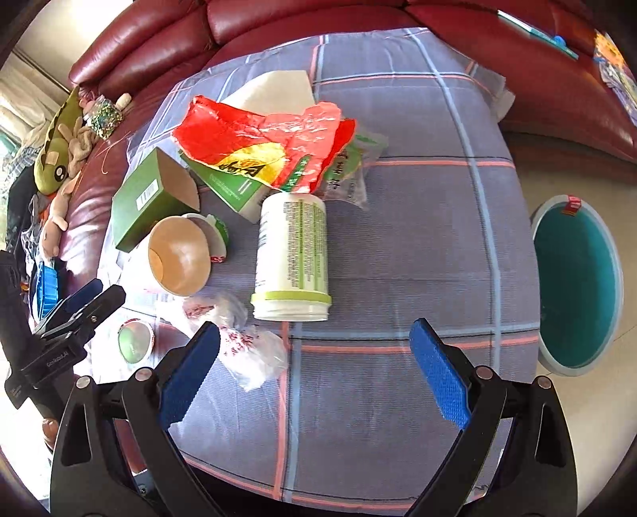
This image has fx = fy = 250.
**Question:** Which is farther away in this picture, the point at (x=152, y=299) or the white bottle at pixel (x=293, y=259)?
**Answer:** The more distant is the point at (x=152, y=299).

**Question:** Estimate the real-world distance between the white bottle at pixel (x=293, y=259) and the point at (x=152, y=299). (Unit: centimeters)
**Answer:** ~21 centimeters

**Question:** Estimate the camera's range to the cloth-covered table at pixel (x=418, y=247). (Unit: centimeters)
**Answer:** Roughly 18 centimeters.

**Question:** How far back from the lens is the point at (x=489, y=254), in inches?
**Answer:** 6 inches, roughly.

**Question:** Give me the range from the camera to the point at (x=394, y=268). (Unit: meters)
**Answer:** Estimated at 0.18 meters.

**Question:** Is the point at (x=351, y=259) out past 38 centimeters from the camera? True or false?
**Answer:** false

